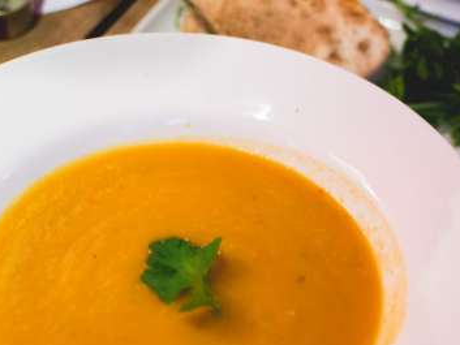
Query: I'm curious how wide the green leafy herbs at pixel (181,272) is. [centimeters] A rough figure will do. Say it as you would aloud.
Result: Three centimetres.
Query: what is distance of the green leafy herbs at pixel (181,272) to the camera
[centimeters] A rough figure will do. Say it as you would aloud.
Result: Forty-one centimetres.
